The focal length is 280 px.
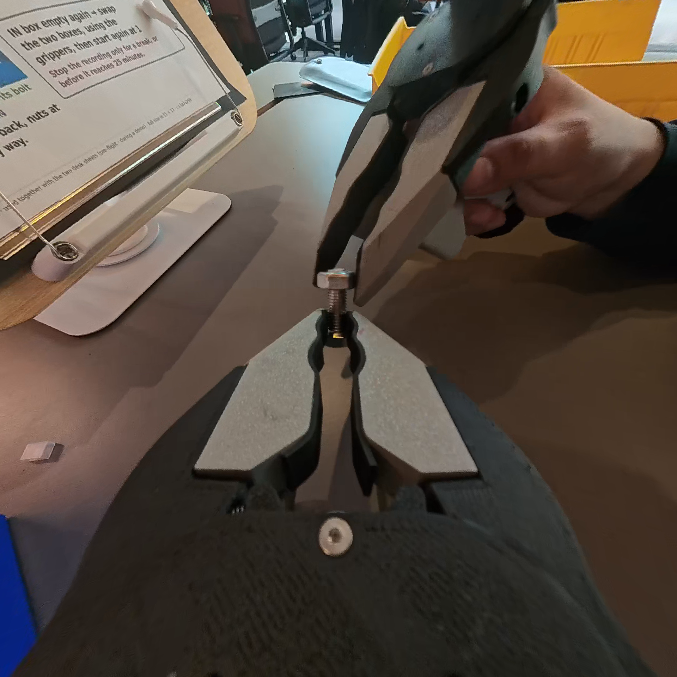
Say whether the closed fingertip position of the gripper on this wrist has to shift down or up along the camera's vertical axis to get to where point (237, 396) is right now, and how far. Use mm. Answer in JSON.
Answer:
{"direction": "down", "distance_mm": 32}

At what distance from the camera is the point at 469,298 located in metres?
0.236

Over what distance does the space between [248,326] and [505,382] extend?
20.0 cm

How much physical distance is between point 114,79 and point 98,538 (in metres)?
0.295

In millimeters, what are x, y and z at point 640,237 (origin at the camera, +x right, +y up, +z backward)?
(214, 71, -201)

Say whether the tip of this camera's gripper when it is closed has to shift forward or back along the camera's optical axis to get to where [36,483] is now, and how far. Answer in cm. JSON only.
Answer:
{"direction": "forward", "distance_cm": 3.3}

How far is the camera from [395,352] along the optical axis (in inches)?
3.99

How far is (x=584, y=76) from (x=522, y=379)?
9.69 inches

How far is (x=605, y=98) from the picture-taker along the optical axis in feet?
0.766

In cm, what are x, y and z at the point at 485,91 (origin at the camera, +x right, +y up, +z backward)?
(5.8, 9.8, -11.2)

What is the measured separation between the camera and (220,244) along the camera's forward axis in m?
0.308

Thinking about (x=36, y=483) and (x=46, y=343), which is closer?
(x=36, y=483)

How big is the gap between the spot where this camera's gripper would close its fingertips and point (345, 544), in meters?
0.114

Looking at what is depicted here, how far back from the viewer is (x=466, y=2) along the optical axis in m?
0.133

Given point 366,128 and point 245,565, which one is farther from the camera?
point 366,128

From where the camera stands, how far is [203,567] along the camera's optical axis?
46mm

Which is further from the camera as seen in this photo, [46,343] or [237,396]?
[46,343]

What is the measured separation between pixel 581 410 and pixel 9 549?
0.348 metres

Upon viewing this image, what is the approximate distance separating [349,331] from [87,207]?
0.645ft

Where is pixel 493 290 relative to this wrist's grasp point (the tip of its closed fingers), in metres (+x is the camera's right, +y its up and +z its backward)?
(0.130, 0.026, -0.085)

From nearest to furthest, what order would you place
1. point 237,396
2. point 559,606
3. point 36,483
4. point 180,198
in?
point 559,606 → point 237,396 → point 36,483 → point 180,198

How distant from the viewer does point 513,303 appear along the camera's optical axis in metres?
0.228

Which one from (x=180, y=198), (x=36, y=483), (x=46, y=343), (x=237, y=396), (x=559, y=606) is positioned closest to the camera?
(x=559, y=606)

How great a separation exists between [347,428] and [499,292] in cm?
16.8

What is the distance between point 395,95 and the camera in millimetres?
154

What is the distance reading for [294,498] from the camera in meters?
0.166

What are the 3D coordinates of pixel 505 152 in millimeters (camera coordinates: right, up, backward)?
(82, 92, -141)
